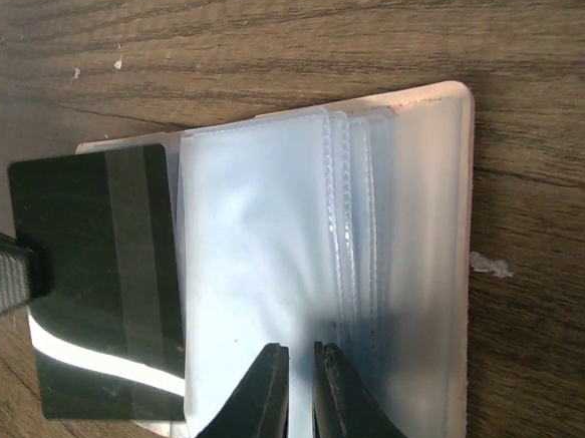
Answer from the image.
Tell me how far it is between pixel <228, 236> and pixel <327, 293>. Answer in inches. Leave out the unit. Answer: 1.3
Tell me how far it is between pixel <568, 82> and pixel <28, 397>. Answer in inches. Leave out the unit. Answer: 9.7
Tell me how far it is between pixel <372, 184> and pixel <355, 226>. Answer in inches. Leave out the unit. Answer: 0.4
Quick one: depth of pixel <55, 4>? Answer in inches. Leave out the unit. Answer: 7.8
Estimate depth: pixel <355, 226>. Answer in inches. Leave out the unit. Answer: 3.7
Is pixel <372, 184> nearer to the camera than pixel <228, 236>, or the other way round? Answer: pixel <372, 184>
how much further back is pixel <28, 397> compared to pixel <568, 82>
Answer in inches. Leave out the unit. Answer: 4.4
From this vantage point, how far off is pixel <327, 293>? Answer in inches. Leave out the unit. Answer: 3.8
